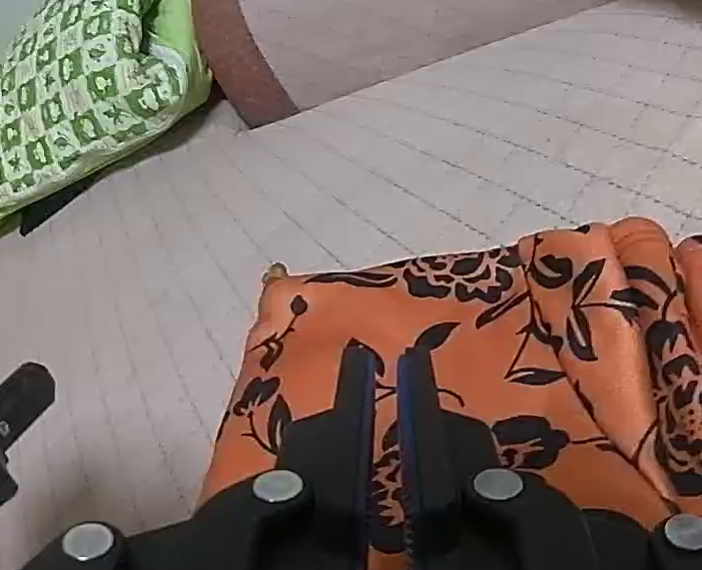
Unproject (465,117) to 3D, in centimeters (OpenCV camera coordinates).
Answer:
(8.6, -12.4, 44.3)

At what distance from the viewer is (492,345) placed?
24.6 centimetres

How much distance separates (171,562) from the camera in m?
0.073

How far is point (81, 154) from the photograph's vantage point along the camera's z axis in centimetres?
67.5

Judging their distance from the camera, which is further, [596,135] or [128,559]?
[596,135]

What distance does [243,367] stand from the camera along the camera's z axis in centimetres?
31.9

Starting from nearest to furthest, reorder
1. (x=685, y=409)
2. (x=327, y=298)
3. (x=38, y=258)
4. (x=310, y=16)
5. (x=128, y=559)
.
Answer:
(x=128, y=559), (x=685, y=409), (x=327, y=298), (x=310, y=16), (x=38, y=258)

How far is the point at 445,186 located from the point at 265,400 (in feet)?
0.622

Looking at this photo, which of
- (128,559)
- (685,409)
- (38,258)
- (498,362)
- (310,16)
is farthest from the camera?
(38,258)

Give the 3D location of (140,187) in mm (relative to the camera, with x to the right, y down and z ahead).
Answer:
(-240, -105, 667)

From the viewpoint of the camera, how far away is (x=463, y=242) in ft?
1.159

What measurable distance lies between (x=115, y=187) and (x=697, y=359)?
0.670 metres

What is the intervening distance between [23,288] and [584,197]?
631 mm

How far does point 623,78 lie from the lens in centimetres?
36.8

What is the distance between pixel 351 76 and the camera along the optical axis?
581 mm

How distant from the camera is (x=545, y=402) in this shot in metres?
0.212

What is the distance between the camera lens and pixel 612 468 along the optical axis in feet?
0.585

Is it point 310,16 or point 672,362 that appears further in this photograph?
point 310,16

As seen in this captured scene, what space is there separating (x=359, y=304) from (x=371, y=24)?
0.346 meters

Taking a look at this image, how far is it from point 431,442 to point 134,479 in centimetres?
32.6

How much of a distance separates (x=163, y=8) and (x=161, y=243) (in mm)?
331

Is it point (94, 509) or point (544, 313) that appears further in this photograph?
point (94, 509)

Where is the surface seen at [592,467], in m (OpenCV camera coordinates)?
(0.076, 0.061, 0.182)
